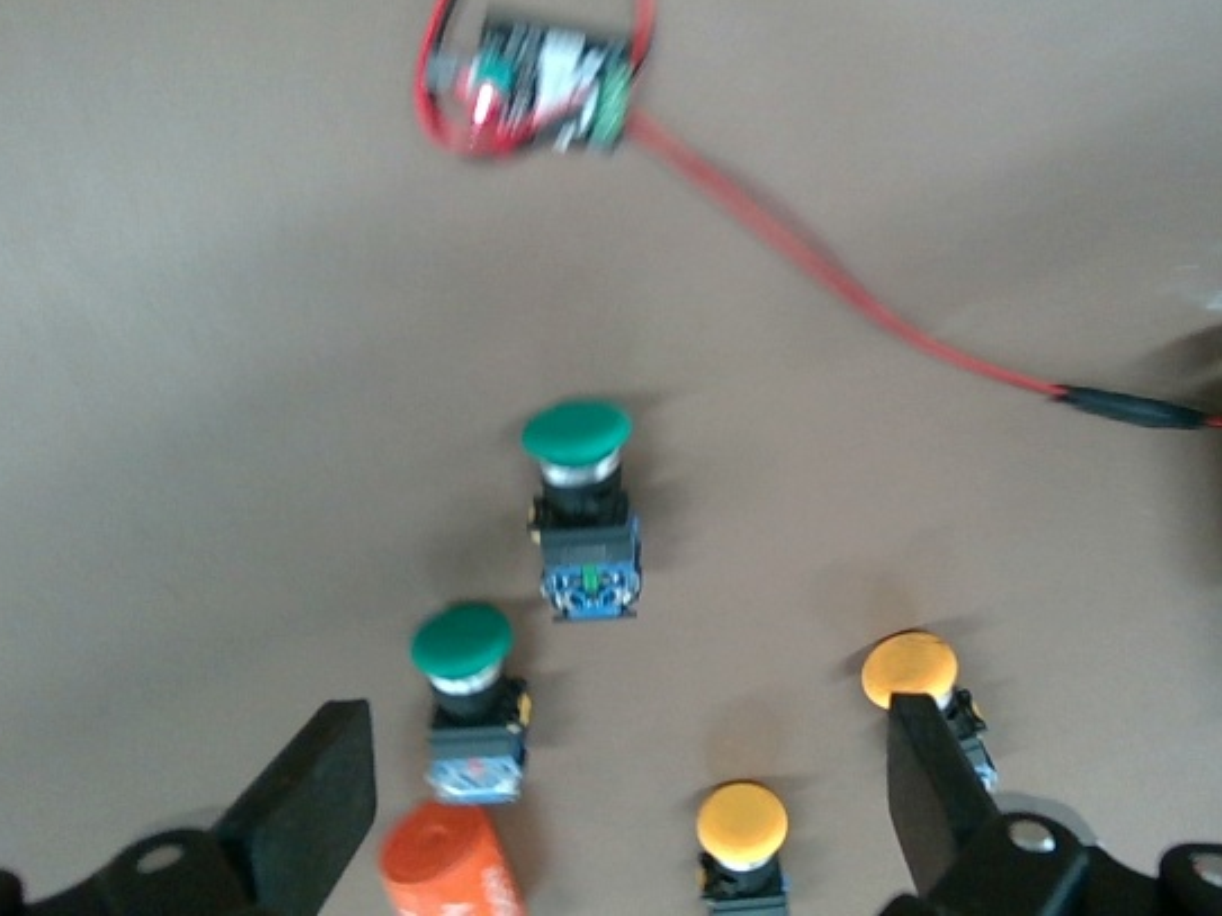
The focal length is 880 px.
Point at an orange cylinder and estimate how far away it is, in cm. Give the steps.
Position in the image: (448, 865)
Endpoints: (379, 858), (507, 858)
Size in pixels = 507 − 379 = 128 px
Real size ≈ 5.3 cm
Distance from the camera = focal length × real size ÷ size in pixels = 880 × 5.3 ÷ 128 = 36.4 cm
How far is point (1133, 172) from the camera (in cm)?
30.6
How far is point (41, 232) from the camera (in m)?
0.294
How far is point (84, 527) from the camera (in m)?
0.332
